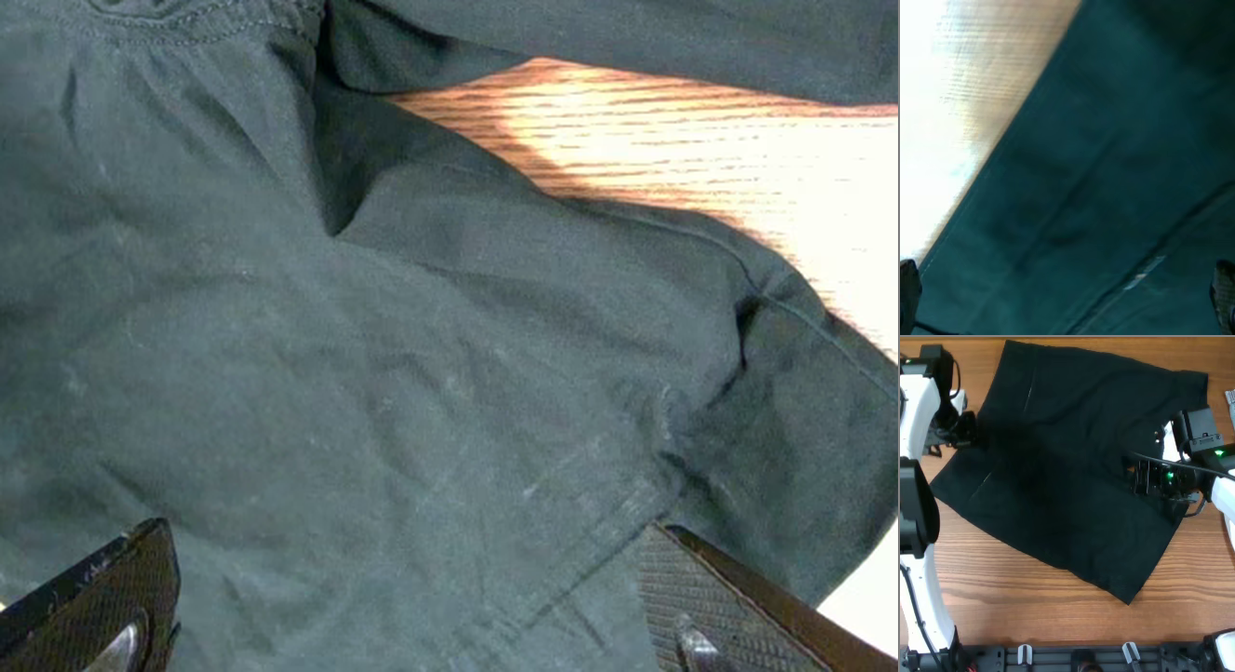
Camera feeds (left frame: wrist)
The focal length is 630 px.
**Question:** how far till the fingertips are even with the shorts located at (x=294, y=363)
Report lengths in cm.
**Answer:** approx. 11.9 cm

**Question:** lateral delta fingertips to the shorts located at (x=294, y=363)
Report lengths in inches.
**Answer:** left: 1.8 in

